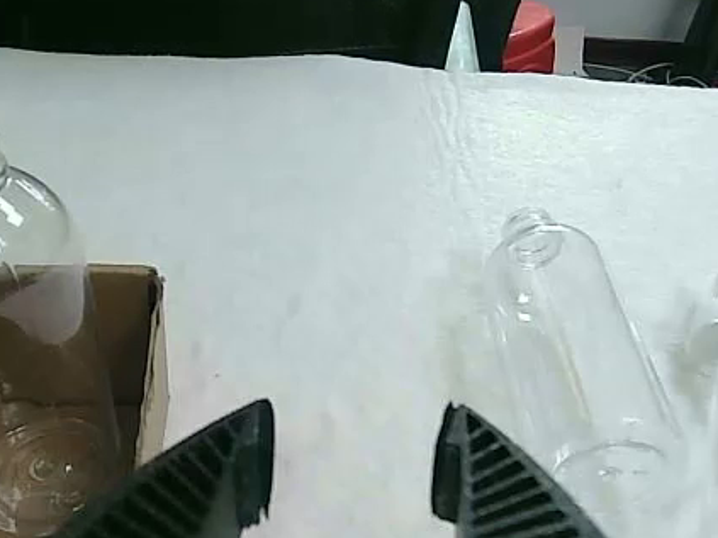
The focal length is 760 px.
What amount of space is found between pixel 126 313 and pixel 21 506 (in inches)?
2.36

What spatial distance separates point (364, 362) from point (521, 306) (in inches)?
2.75

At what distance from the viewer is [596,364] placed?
0.275 metres

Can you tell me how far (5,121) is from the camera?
355 millimetres

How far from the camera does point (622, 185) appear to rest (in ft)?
1.205

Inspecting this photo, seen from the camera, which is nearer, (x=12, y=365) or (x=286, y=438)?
(x=12, y=365)

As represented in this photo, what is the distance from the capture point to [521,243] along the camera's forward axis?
32.4cm

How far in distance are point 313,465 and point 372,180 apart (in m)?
0.159

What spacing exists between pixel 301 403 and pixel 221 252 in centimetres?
8.2

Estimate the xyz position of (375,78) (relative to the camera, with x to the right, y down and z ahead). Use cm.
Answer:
(0.9, -10.4, 42.7)

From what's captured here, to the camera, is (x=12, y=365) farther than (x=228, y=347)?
No

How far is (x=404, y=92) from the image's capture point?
1.375 ft

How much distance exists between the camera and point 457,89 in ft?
1.401

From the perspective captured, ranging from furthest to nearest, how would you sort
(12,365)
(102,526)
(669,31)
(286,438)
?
1. (669,31)
2. (286,438)
3. (12,365)
4. (102,526)

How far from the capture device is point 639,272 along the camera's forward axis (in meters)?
0.318

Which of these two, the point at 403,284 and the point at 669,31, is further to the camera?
the point at 669,31

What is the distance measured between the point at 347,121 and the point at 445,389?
6.99 inches

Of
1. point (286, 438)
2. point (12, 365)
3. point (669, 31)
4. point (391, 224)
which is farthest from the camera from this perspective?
point (669, 31)

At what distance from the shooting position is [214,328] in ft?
0.878

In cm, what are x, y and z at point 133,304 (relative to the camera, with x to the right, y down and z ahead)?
(-6.4, 1.0, 21.4)

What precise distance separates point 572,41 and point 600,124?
150.7cm

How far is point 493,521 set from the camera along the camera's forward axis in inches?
3.76

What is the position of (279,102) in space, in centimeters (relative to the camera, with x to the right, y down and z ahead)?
(-4.1, -8.5, 39.6)
